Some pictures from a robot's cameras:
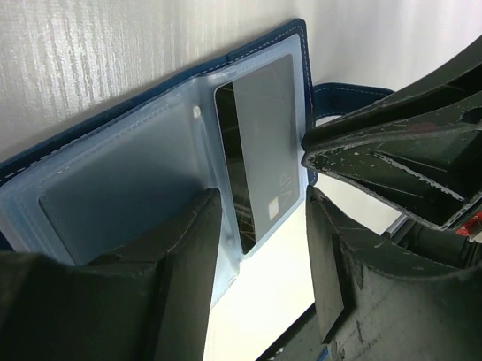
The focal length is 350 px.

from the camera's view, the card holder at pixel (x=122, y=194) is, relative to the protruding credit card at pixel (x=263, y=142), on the left.
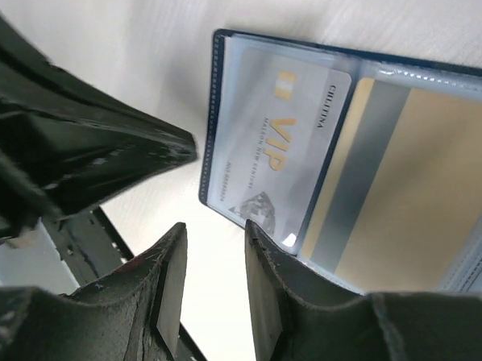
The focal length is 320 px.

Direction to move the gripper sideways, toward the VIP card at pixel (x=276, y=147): right.
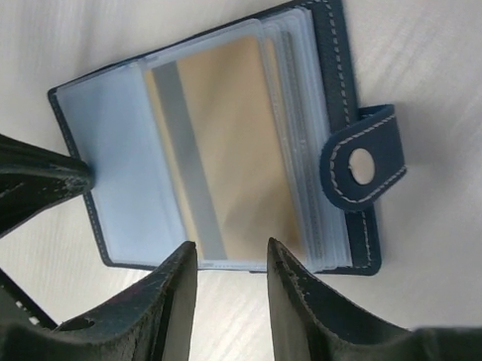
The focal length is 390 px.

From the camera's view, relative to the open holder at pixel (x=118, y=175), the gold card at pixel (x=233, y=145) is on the right.
